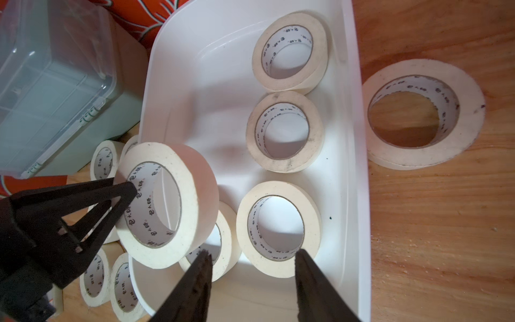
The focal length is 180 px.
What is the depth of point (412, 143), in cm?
22.6
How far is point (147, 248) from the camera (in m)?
0.18
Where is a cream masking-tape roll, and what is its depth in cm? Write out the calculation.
Pixel: (297, 29)
Edge pixels: (254, 49), (327, 55)
Size in the image = √((327 − 254)² + (55 − 49)²) = 73 px
Real size ≈ 11.7 cm
Distance from the camera = focal length × real size / size in the image = 180 × 11.7 / 73 = 28.8 cm
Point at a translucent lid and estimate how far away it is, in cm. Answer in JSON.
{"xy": [58, 70], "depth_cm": 29.2}
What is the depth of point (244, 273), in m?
0.29
